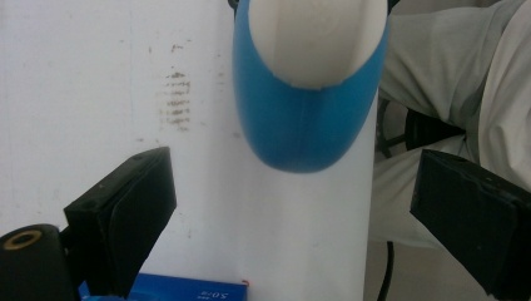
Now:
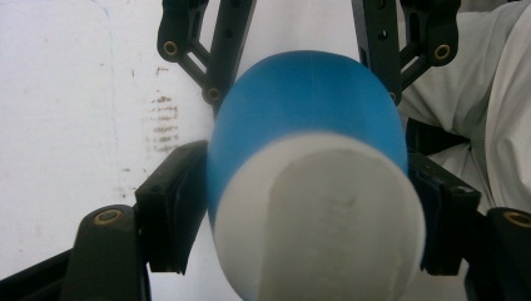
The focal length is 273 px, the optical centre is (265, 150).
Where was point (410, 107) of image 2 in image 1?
[409, 96]
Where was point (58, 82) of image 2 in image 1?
[80, 56]
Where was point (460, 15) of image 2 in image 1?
[458, 10]
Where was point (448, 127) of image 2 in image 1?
[445, 117]
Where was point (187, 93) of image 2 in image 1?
[199, 70]
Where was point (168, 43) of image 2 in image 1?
moved
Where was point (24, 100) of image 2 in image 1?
[48, 73]
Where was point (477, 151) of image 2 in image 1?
[471, 141]
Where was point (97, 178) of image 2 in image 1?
[112, 147]
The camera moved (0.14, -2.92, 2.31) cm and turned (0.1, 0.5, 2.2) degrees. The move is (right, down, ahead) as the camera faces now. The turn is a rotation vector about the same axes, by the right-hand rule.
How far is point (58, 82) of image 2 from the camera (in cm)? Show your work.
Same point in image 1: (80, 56)
Lens distortion: small
Without the rotation = (80, 56) rotated by (-0.1, -0.5, -2.2) degrees = (73, 63)
Parallax in y = 63 - 82 = -19 px
Pixels from centre = 63 - 150 = -87 px
Depth = (focal length * move down - pixels from centre * move ahead) / parallax = (273 * (-2.92) - (-87) * 2.31) / (-19) = (-797.16 - (-200.97)) / (-19) = -596.19 / (-19) = 31.4 cm
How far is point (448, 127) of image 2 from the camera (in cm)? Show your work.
Same point in image 1: (445, 117)
Lens distortion: small
Without the rotation = (445, 117) rotated by (-0.1, -0.5, -2.2) degrees = (440, 111)
Parallax in y = 111 - 127 = -16 px
Pixels from centre = 111 - 150 = -39 px
Depth = (focal length * move down - pixels from centre * move ahead) / parallax = (273 * (-2.92) - (-39) * 2.31) / (-16) = (-797.16 - (-90.09)) / (-16) = -707.07 / (-16) = 44.2 cm
